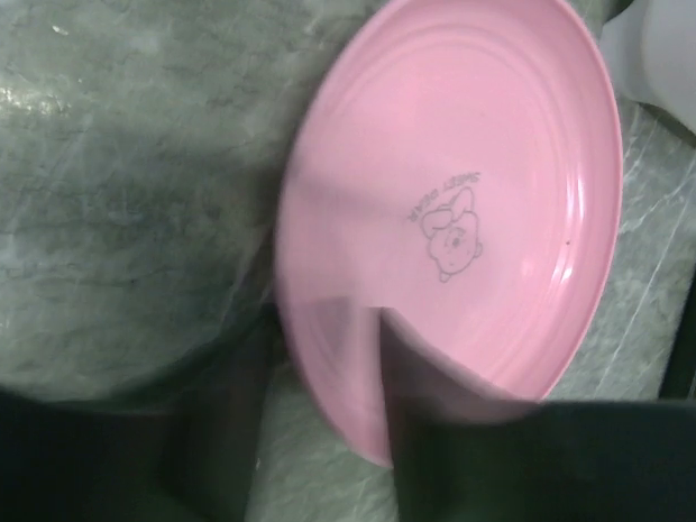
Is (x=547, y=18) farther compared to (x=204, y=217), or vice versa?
(x=547, y=18)

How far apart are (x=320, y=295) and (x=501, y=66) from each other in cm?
11.8

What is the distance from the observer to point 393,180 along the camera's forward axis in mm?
164

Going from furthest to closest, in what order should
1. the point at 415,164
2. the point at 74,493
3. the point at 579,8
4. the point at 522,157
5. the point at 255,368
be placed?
the point at 579,8, the point at 522,157, the point at 415,164, the point at 255,368, the point at 74,493

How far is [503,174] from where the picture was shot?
0.643ft

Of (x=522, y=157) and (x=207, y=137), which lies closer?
(x=207, y=137)

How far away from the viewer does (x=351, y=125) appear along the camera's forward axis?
149 mm

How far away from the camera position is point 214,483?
0.257 ft

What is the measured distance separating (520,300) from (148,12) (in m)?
0.193

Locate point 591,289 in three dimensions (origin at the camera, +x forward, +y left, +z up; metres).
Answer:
(0.226, -0.125, -0.014)

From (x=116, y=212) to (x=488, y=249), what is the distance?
0.499ft

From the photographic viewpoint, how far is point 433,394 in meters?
0.076

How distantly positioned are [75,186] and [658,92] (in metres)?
0.284

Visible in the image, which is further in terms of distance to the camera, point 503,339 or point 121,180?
point 503,339

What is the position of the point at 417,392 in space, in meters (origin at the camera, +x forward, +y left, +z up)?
(0.077, -0.012, -0.023)

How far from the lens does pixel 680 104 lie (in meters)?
0.246

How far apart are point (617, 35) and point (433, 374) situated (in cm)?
24.1

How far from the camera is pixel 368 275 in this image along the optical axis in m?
0.165

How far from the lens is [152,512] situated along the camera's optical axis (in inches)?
2.36

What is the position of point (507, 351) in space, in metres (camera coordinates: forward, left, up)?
(0.220, -0.080, -0.045)

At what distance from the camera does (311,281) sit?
0.150m

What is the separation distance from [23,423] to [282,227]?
0.367ft

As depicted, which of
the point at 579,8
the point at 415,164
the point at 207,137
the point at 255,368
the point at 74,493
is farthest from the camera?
the point at 579,8
